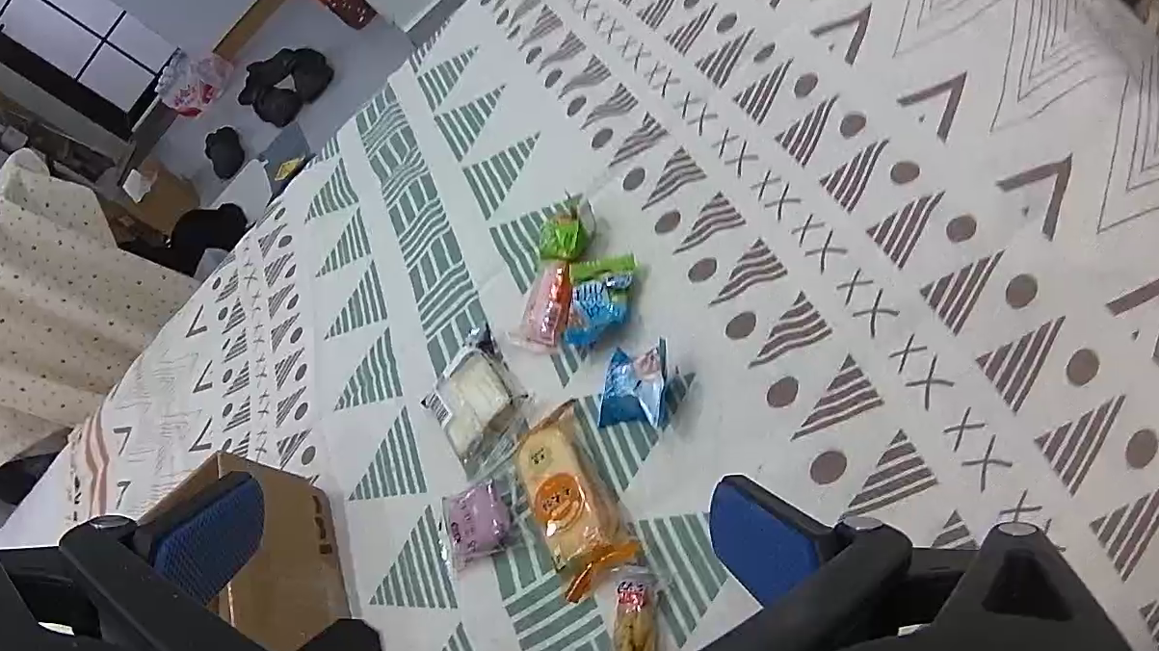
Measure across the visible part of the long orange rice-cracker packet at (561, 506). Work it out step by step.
Physical size ≈ 4.0 cm
Edge pixels: (535, 519), (605, 486)
Apparent size = √((605 − 535)² + (519 − 486)²) = 77 px
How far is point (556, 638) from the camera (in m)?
0.346
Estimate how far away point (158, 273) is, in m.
1.123
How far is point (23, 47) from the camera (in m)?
2.736
